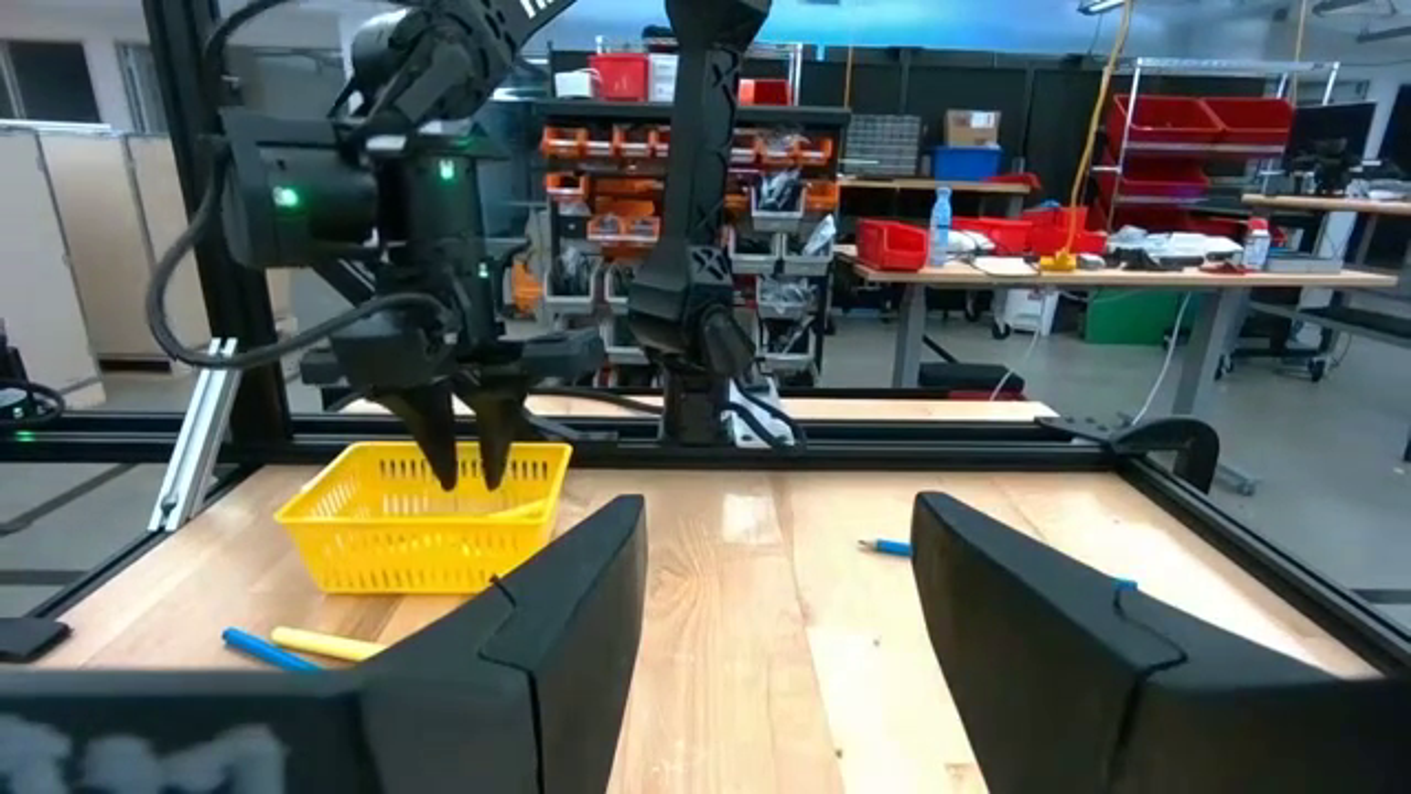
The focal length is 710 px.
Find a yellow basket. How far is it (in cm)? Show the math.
Position in the image: (393, 537)
Endpoints: (276, 518), (554, 518)
Size in the image = 554 − 276 = 278 px
Actual size ≈ 15.3 cm
Depth = focal length × actual size ÷ size in the image = 710 × 15.3 ÷ 278 = 39.1 cm
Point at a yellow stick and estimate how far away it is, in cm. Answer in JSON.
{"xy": [316, 642], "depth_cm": 36.9}
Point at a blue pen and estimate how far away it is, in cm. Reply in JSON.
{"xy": [248, 642], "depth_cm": 36.7}
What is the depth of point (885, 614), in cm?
41.4
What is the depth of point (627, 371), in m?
2.291
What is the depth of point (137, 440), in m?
0.579
